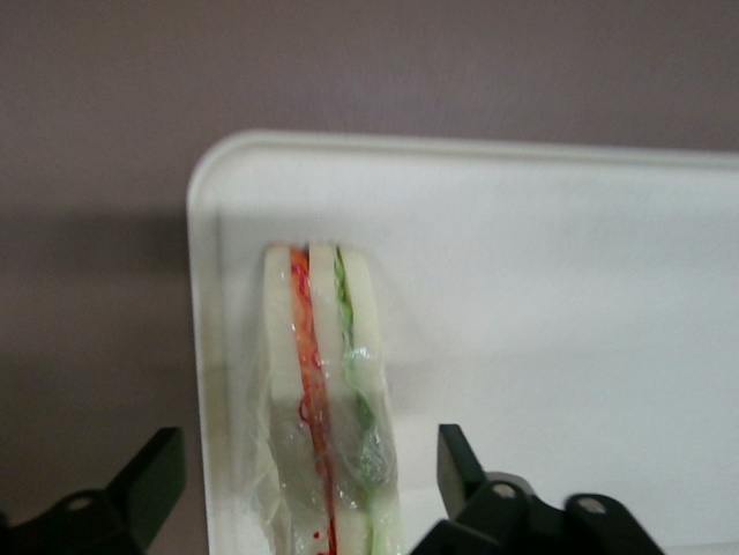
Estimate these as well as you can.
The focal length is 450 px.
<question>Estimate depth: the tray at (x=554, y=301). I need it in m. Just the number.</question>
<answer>0.245</answer>
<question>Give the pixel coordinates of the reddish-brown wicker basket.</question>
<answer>reddish-brown wicker basket not found</answer>
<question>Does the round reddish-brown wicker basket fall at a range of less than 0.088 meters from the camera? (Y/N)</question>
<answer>round reddish-brown wicker basket not visible</answer>
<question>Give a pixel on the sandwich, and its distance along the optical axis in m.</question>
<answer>(x=329, y=405), 0.174 meters</answer>
